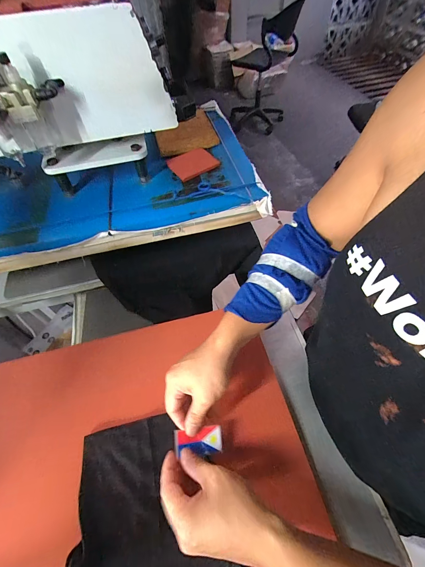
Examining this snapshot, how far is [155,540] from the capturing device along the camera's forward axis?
1.090 ft

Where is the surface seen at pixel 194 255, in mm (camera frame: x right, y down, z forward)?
(-41, -65, 618)

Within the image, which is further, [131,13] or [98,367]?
[98,367]

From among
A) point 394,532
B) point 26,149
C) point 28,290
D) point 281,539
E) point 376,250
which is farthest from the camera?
point 28,290

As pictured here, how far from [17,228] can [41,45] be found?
11.11 inches

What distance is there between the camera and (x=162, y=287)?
0.645 meters

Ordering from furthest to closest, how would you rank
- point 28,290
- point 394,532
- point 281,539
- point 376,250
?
point 28,290
point 394,532
point 281,539
point 376,250

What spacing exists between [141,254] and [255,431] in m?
0.403

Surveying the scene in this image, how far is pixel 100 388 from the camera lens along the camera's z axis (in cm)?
45.5

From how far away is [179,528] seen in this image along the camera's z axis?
0.876 ft

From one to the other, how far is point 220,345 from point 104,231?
11.84 inches

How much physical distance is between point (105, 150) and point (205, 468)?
1.760 feet

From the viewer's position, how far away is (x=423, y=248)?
18.3 centimetres

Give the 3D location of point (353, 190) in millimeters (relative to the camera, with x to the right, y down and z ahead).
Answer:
(149, -98, 278)

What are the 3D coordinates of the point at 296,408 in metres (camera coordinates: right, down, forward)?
(0.136, 0.204, 0.429)

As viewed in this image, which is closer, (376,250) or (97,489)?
(376,250)

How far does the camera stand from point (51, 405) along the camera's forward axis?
0.443 meters

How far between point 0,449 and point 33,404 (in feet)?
0.226

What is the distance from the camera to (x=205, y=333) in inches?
19.39

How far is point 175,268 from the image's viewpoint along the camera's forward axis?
62.5 cm

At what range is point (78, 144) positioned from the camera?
48.0 cm

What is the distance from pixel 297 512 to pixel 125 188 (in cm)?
59.6

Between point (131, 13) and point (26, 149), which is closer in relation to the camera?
point (131, 13)
